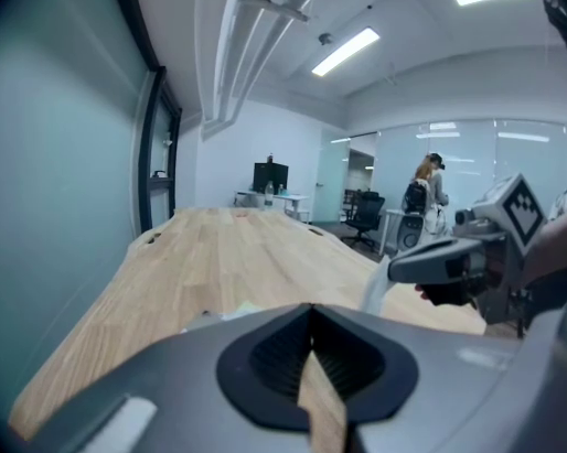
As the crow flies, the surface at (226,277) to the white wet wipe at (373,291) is 0.3 m.
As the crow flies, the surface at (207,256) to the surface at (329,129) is 4.3 m.
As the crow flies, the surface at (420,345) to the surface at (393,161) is 3.7 m.
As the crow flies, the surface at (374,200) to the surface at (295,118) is 2.5 m.
